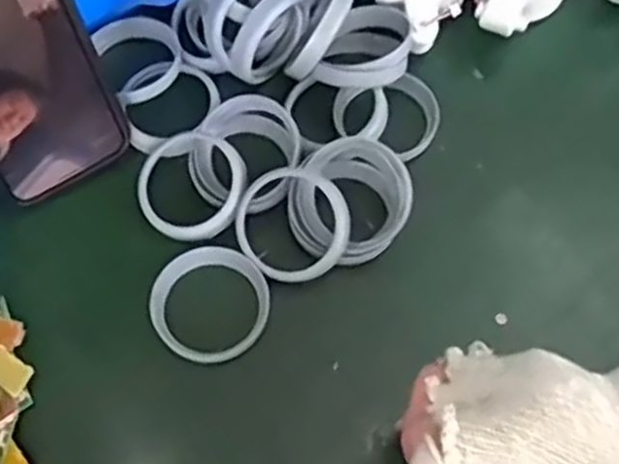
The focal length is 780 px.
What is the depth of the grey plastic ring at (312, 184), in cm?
39.7
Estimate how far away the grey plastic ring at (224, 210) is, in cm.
41.5
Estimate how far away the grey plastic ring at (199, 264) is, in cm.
39.6
